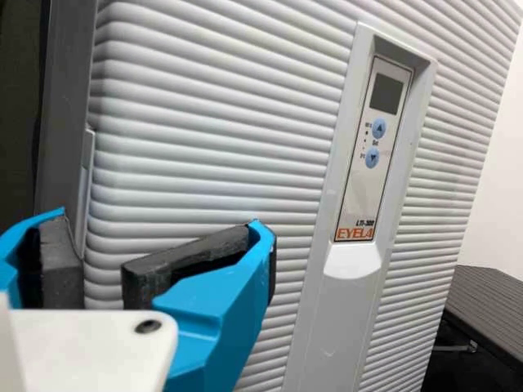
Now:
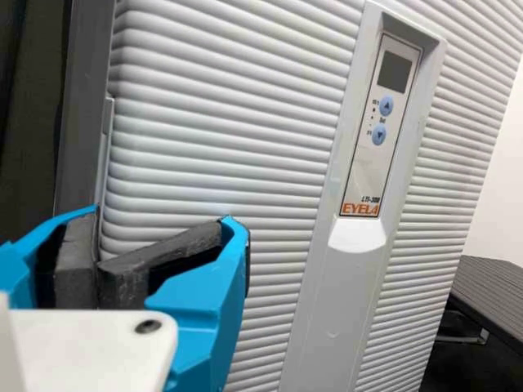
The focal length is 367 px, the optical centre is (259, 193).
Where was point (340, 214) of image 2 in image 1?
[335, 240]
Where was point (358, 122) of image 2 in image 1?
[351, 147]
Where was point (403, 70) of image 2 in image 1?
[395, 91]
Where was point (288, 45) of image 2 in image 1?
[279, 71]
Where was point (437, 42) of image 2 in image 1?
[428, 62]
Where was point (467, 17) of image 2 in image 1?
[456, 36]
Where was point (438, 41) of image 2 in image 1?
[429, 61]
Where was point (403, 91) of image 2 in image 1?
[395, 113]
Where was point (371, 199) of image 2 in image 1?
[365, 223]
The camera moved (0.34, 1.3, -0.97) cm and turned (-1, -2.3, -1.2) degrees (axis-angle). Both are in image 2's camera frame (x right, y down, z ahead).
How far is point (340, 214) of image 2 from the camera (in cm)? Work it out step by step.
Same point in image 1: (335, 240)
Lens distortion: small
Without the rotation = (335, 240) rotated by (1, 2.3, 1.2) degrees = (349, 236)
Shift in y = 236 − 214 = 22 px
Pixels from centre = 236 − 193 = 43 px
Depth = (focal length × move down − pixels from centre × move ahead) ÷ shift = (367 × 1.3 − 43 × (-0.97)) ÷ 22 = (477.1 − (-41.71)) ÷ 22 = 518.81 ÷ 22 = 23.6 cm
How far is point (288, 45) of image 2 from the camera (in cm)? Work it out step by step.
Same point in image 1: (279, 71)
Lens distortion: small
Without the rotation = (279, 71) rotated by (1, 2.3, 1.2) degrees = (297, 64)
Shift in y = 64 − 45 = 19 px
Pixels from centre = 64 − 193 = -129 px
Depth = (focal length × move down − pixels from centre × move ahead) ÷ shift = (367 × 1.3 − (-129) × (-0.97)) ÷ 19 = (477.1 − 125.13) ÷ 19 = 351.97 ÷ 19 = 18.5 cm
